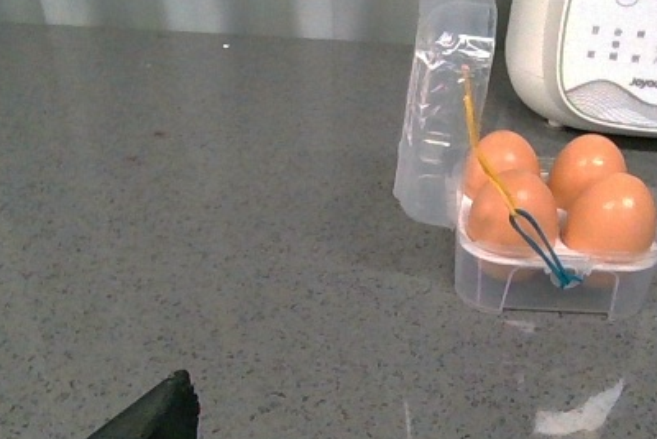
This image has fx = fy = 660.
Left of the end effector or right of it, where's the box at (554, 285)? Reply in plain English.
Right, no doubt.
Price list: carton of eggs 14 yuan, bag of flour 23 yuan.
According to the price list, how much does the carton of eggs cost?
The carton of eggs costs 14 yuan.
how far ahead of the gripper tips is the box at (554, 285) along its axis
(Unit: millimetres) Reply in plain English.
180 mm in the pointing direction.
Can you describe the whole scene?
A mostly empty grey speckled countertop fills the view, with an open clear plastic carton of four brown eggs on the right. A yellow and blue cord or band stretches across the front of the carton, and part of a white appliance stands behind it. A dark tip, likely part of the gripper, pokes in at the bottom left.
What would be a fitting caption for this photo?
Four brown eggs sit in an open clear plastic carton on a speckled grey countertop.
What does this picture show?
It shows a clear plastic container holding four brown eggs on a grey speckled surface, with part of a white appliance behind it.
